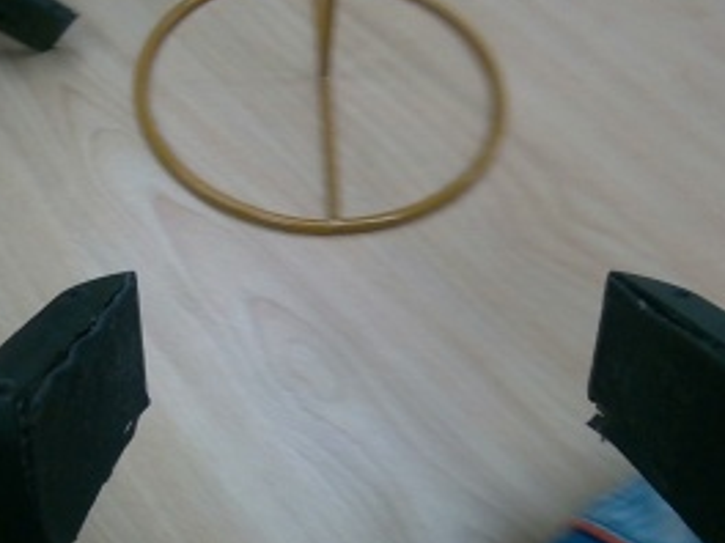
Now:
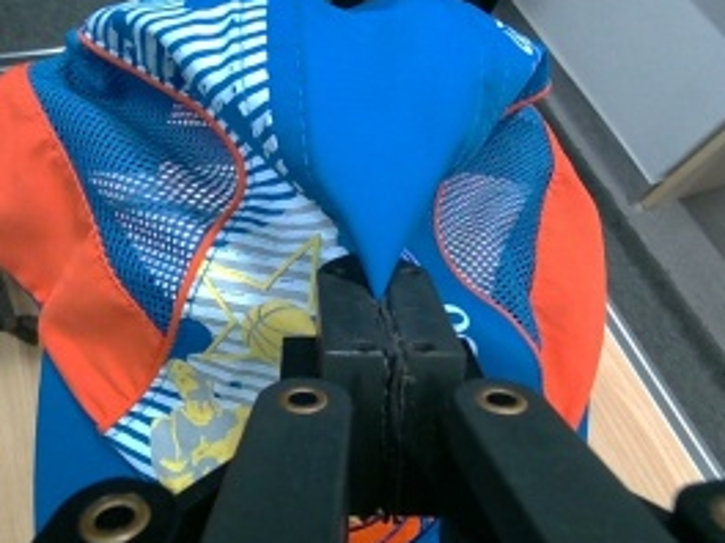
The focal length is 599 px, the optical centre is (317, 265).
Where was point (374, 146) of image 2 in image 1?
out of view
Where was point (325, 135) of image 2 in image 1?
out of view
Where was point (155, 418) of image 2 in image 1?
out of view
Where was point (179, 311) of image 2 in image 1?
out of view
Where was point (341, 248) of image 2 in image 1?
out of view
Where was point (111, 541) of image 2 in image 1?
on the gripper
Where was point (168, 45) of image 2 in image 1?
out of view
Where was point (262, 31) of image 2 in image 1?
out of view
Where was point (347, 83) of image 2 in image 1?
out of view
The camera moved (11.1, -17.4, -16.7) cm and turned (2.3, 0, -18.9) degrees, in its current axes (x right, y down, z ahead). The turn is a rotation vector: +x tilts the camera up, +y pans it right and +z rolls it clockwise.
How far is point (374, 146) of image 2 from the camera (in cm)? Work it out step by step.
In image 1: out of view, so can't triangulate
Estimated depth ≈ 11.8 cm
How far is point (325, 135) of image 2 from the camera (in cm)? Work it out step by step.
In image 1: out of view, so can't triangulate
Estimated depth ≈ 11.5 cm
